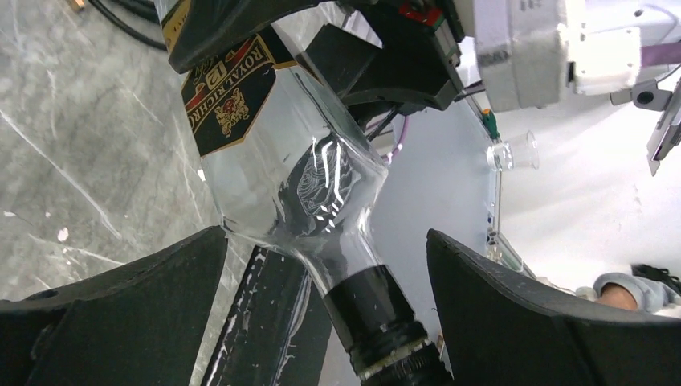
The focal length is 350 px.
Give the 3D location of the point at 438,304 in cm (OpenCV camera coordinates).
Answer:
(3.7, 4.1, 13.1)

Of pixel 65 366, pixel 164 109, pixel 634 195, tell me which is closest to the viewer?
pixel 65 366

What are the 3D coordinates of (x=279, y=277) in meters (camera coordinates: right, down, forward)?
(-0.059, 0.080, 0.336)

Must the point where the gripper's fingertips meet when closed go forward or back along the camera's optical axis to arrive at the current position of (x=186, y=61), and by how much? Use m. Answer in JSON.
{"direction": "forward", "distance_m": 0.019}

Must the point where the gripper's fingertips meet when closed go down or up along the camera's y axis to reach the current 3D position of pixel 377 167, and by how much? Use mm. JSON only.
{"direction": "up", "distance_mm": 28}

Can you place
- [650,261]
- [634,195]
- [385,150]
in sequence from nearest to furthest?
[385,150] → [634,195] → [650,261]

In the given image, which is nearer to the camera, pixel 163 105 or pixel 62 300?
pixel 62 300

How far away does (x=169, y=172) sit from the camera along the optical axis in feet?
0.910

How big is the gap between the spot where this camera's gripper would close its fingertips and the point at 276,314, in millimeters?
209

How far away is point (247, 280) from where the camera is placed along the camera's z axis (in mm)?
312

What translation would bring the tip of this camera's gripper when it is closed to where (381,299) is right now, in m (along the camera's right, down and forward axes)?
(0.020, 0.017, -0.035)

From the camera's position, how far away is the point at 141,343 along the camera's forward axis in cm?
8.7

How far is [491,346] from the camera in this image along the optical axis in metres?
0.085

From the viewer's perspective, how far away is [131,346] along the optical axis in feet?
0.272

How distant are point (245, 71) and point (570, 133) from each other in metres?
1.192

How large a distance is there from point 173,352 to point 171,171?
0.205 meters

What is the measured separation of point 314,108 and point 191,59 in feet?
0.257

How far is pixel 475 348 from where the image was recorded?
9.5cm

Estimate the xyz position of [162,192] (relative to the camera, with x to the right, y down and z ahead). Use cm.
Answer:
(-13.9, -0.2, 27.1)

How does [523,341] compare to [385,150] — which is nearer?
[523,341]

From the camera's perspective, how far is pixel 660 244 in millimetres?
1576

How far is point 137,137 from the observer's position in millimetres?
264

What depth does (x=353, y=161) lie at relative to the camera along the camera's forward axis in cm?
12.5

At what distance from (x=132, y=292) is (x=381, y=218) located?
15.75 inches

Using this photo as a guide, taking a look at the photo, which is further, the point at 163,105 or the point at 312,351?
the point at 312,351

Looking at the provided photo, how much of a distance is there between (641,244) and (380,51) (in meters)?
2.007

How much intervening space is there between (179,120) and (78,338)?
0.840 ft
